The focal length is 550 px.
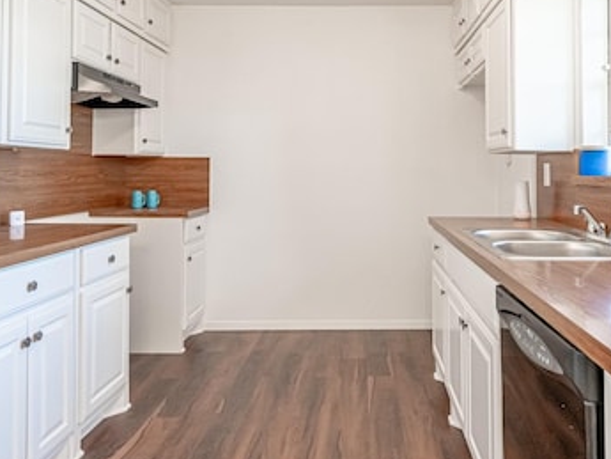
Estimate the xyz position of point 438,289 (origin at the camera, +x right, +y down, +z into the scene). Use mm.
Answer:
(704, 317, 2909)

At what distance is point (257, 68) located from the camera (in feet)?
13.3

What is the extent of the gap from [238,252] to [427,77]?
1.90m

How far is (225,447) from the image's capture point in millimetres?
2354

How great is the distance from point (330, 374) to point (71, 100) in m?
2.09

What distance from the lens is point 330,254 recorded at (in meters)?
4.10

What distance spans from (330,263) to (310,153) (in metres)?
0.83

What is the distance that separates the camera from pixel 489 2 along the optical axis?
8.95 feet

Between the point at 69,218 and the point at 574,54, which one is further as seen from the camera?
the point at 69,218

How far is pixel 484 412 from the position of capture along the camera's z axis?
178cm

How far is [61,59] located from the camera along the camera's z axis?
2.65 meters

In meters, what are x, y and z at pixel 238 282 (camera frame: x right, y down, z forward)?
(-0.50, 0.39, 4.13)

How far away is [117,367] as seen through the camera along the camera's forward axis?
8.54 feet

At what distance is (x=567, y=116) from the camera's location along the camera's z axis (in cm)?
246

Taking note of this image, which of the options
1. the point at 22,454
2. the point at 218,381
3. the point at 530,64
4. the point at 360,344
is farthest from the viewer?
the point at 360,344

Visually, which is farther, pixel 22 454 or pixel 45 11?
pixel 45 11

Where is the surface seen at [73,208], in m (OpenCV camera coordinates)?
(-1.43, -0.13, 3.45)

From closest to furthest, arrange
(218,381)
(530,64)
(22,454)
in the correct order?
(22,454)
(530,64)
(218,381)

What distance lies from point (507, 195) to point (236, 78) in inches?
83.5

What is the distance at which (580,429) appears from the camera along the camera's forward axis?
3.20 feet

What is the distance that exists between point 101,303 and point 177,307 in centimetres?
114

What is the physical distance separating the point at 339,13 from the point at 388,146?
104cm
